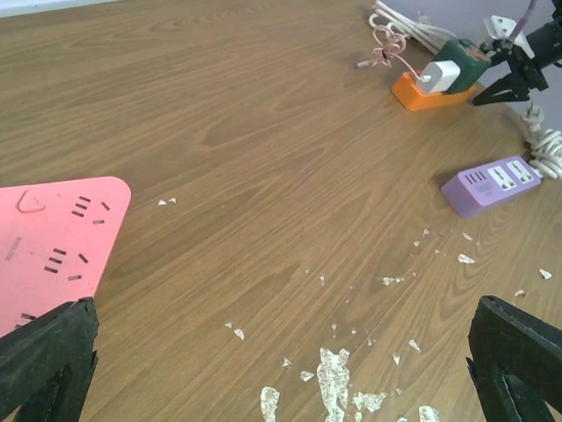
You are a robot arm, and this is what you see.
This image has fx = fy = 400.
Operator: If I drag the purple power strip straight away from the pink block seen at (x=33, y=243), which way does it move in the image, right or left?
[a] left
[b] right
Robot: [b] right
Operator: Seen from the wrist camera, if a straight sideways move brings the gripper against the purple power strip, which side of the purple power strip, left or right, gets touched?
[a] right
[b] left
Robot: [b] left
Operator: For the shortest reach from an image edge to the pink block seen at (x=33, y=243), should the arm enter from the left or right edge?
[a] left
[b] right
Robot: [a] left
